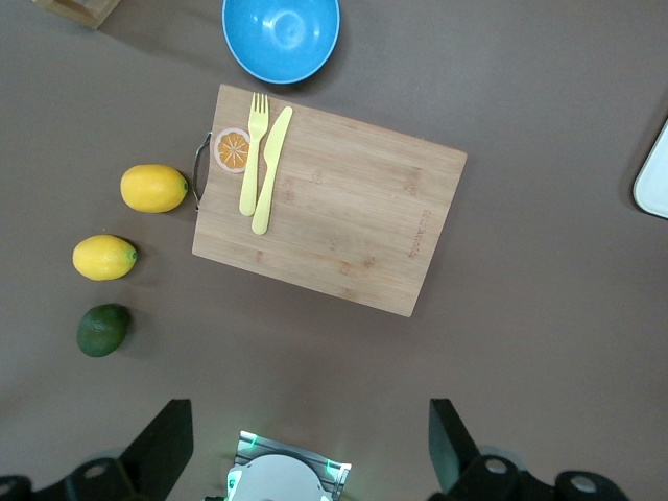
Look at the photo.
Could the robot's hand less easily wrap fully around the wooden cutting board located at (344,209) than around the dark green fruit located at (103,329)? Yes.
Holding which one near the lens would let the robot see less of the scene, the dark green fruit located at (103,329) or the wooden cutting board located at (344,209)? The wooden cutting board.
